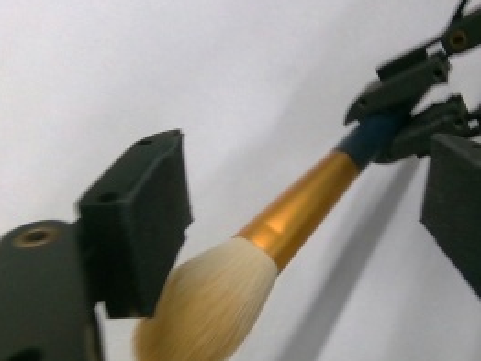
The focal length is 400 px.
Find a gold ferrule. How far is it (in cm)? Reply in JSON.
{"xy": [279, 229], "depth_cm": 11.0}
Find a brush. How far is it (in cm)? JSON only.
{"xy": [188, 339], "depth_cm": 8.2}
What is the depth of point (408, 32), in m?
0.258
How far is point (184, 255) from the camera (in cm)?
19.8
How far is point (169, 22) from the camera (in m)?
0.253
